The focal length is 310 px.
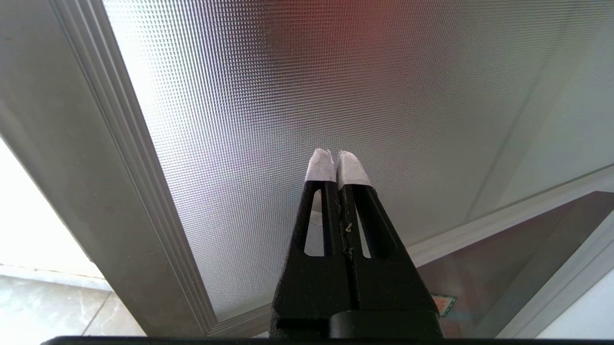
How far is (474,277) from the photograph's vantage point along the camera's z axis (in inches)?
22.20

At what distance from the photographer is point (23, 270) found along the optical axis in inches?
48.27

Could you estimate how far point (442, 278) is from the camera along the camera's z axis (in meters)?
0.585

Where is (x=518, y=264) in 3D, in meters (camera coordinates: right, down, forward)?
(0.360, 0.153, 0.523)

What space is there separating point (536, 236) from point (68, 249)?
135.7 cm

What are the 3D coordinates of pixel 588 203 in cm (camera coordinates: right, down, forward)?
(39.0, 4.0, 42.5)

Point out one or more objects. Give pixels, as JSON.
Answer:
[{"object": "door", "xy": [288, 96]}]

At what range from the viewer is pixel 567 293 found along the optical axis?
52.7cm

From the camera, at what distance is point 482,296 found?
59.6cm

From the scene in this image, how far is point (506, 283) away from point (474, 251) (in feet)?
0.360

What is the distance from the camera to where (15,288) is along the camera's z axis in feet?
4.039

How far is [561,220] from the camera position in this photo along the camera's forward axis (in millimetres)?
451

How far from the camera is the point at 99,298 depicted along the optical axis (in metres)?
1.206

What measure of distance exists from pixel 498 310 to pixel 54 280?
4.998ft
